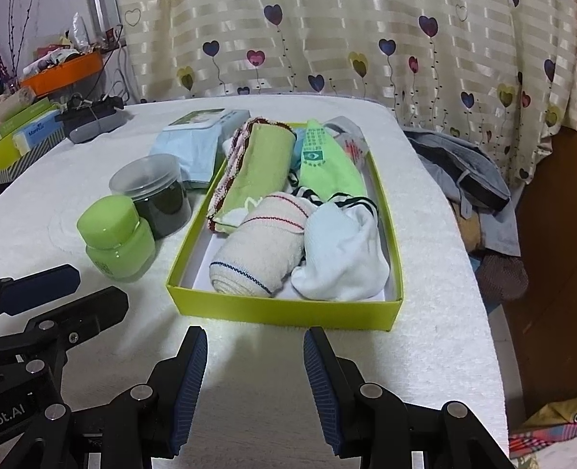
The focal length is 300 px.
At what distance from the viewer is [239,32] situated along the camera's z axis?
66.2 centimetres

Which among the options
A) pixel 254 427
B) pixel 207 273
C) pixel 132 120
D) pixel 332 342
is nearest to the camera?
pixel 254 427

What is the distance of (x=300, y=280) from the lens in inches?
7.42

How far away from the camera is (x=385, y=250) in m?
0.212

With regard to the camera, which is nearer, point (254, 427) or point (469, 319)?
point (254, 427)

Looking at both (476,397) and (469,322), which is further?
(469,322)

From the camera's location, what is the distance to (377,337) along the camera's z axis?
0.602ft

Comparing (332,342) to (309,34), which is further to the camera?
(309,34)

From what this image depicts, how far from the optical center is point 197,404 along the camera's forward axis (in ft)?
0.493

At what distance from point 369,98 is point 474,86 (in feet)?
1.103

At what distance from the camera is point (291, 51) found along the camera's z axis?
2.313ft

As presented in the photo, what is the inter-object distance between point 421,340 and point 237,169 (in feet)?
0.630

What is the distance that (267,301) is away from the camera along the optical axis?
0.565ft

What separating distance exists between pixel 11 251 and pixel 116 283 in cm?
21.2

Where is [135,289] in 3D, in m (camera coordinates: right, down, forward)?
(-0.124, 0.044, 0.218)

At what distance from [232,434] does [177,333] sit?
8.2 cm

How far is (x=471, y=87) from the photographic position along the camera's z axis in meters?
0.666

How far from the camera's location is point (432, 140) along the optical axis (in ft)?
2.172

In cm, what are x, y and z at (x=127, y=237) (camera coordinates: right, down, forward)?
(-12.4, 0.1, 20.7)

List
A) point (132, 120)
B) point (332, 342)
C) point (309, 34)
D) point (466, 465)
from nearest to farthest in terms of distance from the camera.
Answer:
point (466, 465)
point (332, 342)
point (132, 120)
point (309, 34)

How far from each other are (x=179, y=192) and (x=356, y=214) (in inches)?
6.31

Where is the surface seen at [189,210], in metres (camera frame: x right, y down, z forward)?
(-0.098, -0.025, 0.286)

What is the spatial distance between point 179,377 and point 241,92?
2.714 feet
